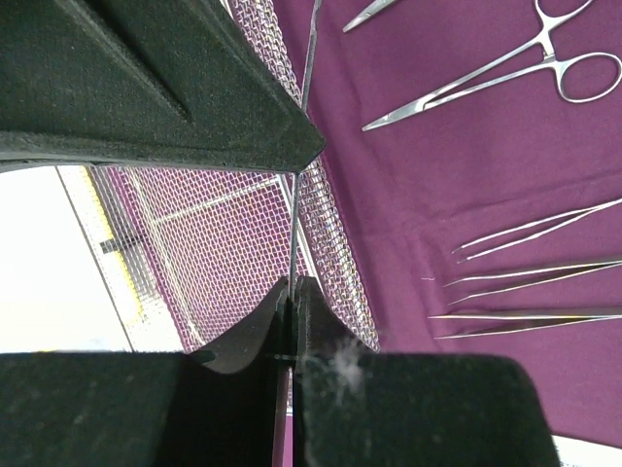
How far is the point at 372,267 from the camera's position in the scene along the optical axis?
28.9cm

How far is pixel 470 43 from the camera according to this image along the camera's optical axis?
0.712ft

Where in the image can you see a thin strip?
(294, 233)

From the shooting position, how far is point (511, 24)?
20.6 centimetres

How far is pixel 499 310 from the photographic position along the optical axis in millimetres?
252

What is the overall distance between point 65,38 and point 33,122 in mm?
19

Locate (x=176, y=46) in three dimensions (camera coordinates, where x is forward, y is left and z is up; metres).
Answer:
(0.086, 0.032, 0.044)

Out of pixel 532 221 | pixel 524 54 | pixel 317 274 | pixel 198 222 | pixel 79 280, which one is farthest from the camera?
pixel 79 280

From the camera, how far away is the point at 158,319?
1.378 feet

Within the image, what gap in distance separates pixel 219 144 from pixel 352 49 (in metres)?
0.19

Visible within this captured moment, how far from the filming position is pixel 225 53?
9.1 cm

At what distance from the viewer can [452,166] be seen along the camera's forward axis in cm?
24.1

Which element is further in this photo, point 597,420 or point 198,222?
point 198,222

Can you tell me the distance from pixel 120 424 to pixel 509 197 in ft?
0.80

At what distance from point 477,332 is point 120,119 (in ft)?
0.84

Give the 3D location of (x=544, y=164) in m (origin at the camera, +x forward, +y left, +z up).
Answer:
(0.217, -0.132, 0.042)

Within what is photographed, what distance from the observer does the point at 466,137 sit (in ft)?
0.76

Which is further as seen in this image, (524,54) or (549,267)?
(549,267)
